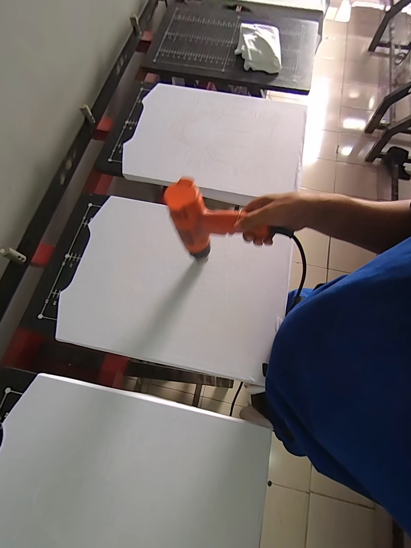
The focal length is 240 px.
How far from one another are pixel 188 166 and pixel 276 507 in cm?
166.0

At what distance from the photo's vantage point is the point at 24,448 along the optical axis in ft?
1.52

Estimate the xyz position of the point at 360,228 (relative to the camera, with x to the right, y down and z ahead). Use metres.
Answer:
(0.253, -0.070, 0.383)

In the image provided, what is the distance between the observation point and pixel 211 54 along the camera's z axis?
95.8 cm

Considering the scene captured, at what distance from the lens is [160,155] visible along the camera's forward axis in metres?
0.75

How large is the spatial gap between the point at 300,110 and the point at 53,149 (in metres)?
0.85

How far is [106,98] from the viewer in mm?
975

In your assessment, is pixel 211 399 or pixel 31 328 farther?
pixel 211 399

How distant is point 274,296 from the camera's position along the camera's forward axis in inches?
22.80

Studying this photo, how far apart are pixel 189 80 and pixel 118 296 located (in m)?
0.87

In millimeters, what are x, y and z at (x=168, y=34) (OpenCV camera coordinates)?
(-139, -913, 991)

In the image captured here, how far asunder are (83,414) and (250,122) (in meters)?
0.95

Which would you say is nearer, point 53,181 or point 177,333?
point 177,333

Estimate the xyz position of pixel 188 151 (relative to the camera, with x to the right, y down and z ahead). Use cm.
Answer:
(-4.9, -36.9, 76.3)

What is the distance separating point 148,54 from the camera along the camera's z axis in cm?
107.7

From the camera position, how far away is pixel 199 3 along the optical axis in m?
1.13

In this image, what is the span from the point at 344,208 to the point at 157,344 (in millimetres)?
452

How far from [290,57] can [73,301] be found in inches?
44.94

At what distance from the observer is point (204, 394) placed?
132.9 cm

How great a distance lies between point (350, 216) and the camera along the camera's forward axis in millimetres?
375

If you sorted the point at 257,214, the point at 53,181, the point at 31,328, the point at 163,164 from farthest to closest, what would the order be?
1. the point at 53,181
2. the point at 163,164
3. the point at 31,328
4. the point at 257,214

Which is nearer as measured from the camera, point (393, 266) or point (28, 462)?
point (393, 266)

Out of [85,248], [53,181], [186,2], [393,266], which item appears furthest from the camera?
[186,2]
